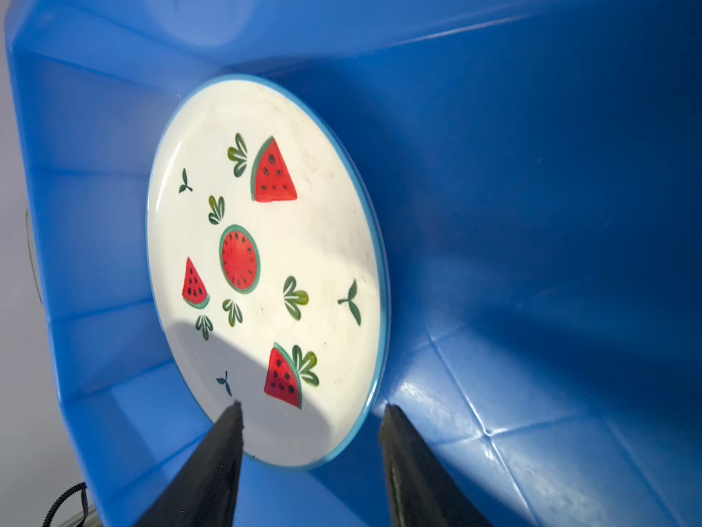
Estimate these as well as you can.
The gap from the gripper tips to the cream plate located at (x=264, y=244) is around 10 cm.
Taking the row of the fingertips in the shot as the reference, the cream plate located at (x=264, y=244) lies above it.
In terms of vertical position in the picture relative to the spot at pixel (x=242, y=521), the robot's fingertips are further up.
